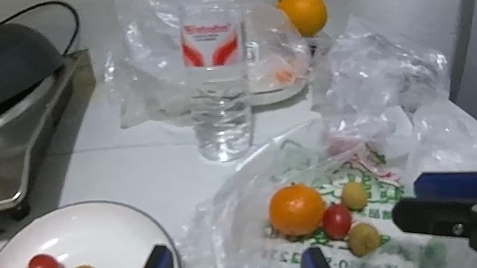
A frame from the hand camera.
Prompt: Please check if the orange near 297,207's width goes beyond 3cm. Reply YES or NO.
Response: YES

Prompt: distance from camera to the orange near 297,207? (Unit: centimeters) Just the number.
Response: 23.4

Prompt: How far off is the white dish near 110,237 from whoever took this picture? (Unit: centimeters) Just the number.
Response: 24.8

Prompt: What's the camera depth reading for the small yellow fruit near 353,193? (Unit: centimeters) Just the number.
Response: 26.8

